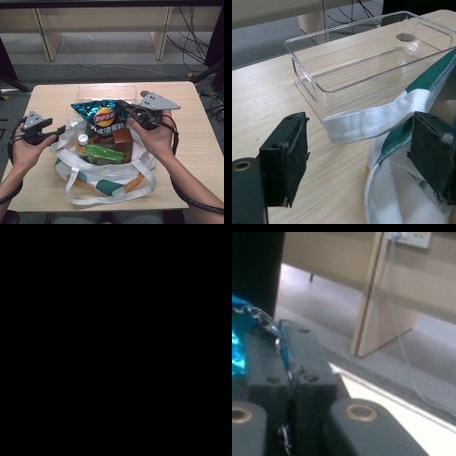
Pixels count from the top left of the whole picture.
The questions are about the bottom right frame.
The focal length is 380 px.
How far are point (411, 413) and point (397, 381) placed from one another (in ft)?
4.42

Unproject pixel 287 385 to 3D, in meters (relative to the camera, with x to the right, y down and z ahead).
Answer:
(-0.012, 0.009, 0.082)

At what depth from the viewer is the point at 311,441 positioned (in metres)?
0.08

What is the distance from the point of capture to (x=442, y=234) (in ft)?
5.17

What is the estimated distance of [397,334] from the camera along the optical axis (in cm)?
221.5

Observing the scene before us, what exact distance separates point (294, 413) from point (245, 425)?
18 mm

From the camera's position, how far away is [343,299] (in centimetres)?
256.6

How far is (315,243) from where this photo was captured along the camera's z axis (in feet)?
6.11

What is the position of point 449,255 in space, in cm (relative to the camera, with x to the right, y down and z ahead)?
(38.7, -34.0, 159.1)

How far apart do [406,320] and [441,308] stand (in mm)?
545

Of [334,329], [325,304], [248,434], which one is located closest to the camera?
[248,434]

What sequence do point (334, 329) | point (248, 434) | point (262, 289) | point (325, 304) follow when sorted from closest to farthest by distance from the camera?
1. point (248, 434)
2. point (262, 289)
3. point (334, 329)
4. point (325, 304)

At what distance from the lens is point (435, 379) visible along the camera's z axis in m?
1.94

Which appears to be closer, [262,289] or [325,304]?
[262,289]

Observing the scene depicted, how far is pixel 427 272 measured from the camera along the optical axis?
1.66 m

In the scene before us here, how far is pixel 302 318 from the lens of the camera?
2227mm

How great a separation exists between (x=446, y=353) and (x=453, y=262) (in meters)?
0.70

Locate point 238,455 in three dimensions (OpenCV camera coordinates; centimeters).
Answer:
(-1.7, 1.8, 5.9)

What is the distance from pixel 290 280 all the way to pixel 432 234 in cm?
136.1

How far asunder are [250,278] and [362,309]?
0.58m

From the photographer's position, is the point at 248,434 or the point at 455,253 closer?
the point at 248,434

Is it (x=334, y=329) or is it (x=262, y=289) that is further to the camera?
(x=334, y=329)

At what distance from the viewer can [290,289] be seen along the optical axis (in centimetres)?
259.8
